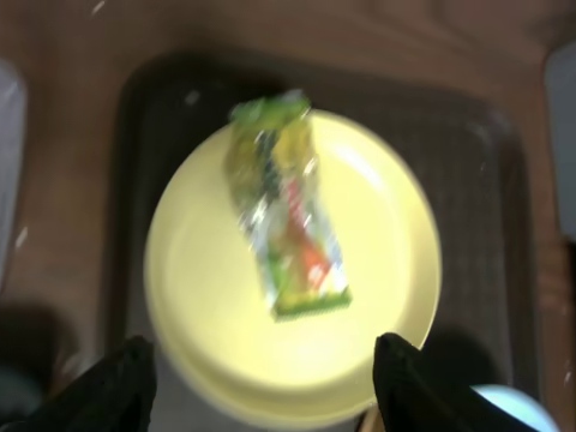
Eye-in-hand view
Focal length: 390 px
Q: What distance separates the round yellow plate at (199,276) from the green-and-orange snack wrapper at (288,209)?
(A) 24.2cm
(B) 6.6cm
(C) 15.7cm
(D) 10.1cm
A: (B)
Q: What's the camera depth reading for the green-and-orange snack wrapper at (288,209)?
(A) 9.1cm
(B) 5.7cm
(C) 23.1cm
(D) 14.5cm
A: (C)
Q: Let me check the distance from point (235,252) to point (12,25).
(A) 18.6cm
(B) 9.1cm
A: (A)
